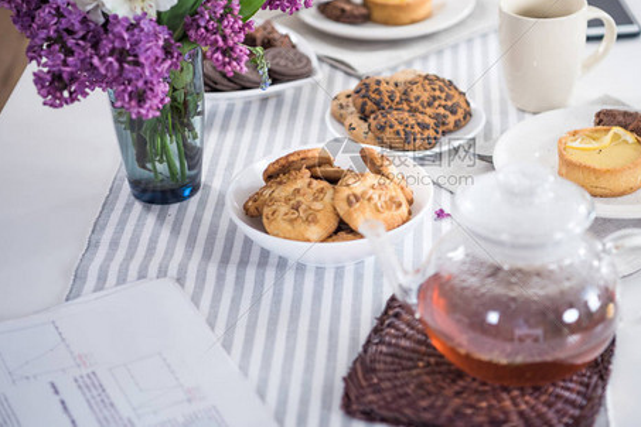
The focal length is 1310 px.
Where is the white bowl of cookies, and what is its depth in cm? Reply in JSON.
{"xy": [327, 201], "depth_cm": 96.4}
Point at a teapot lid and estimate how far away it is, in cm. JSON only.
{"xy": [524, 205], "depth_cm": 81.5}
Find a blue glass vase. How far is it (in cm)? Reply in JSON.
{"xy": [166, 139], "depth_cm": 102.5}
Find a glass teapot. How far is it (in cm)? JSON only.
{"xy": [522, 277], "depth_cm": 82.7}
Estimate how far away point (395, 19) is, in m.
1.35
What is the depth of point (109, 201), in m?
1.07
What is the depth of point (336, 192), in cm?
96.2
